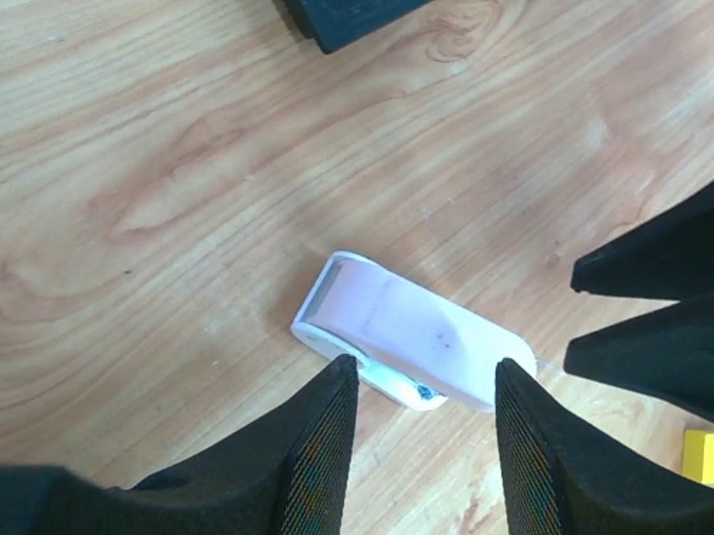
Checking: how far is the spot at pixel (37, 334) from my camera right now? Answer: 16.2 centimetres.
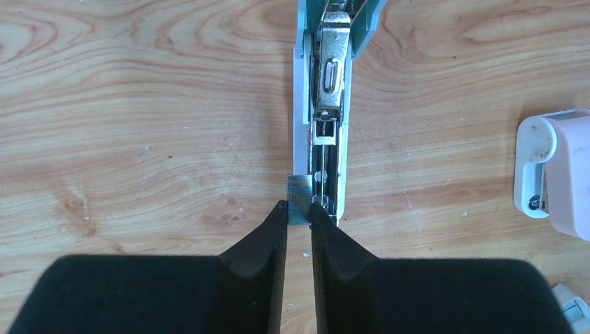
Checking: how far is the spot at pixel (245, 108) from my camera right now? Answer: 16.4 centimetres.
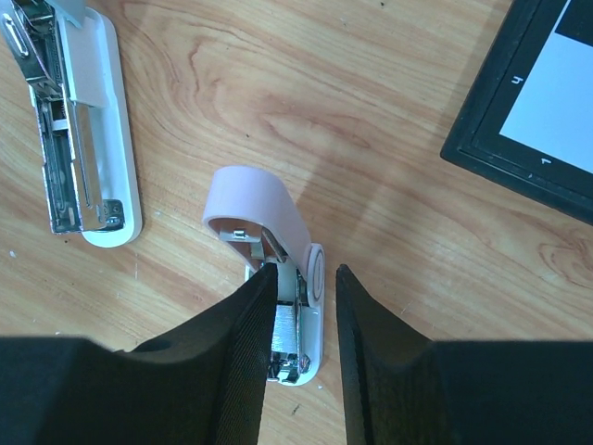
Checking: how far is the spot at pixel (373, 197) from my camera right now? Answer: 16.6 centimetres.
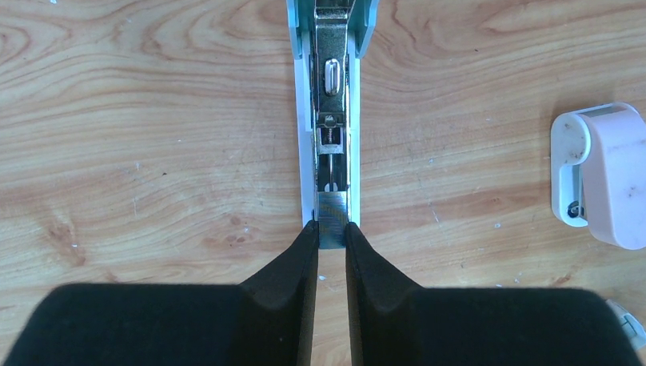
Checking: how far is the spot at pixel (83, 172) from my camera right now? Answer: 17.6 centimetres.
